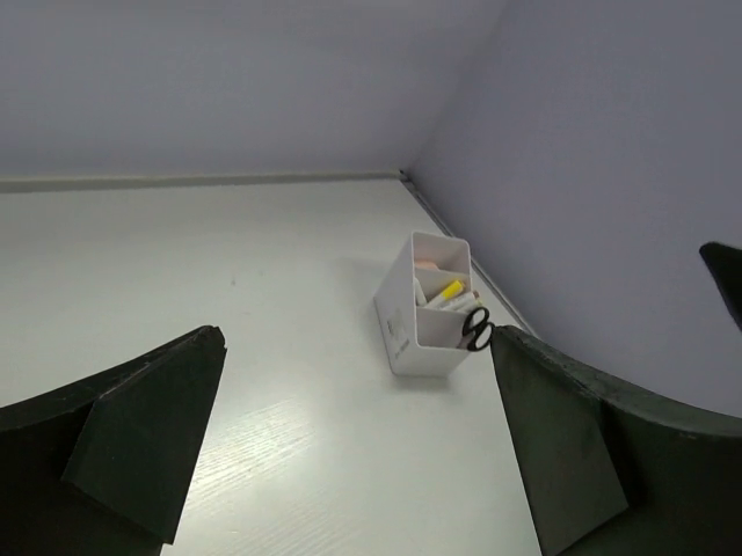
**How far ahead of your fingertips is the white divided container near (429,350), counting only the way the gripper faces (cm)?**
21.7 cm in the pointing direction.

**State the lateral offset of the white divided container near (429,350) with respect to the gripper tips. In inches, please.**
Best guess: 3.0 in to the right.

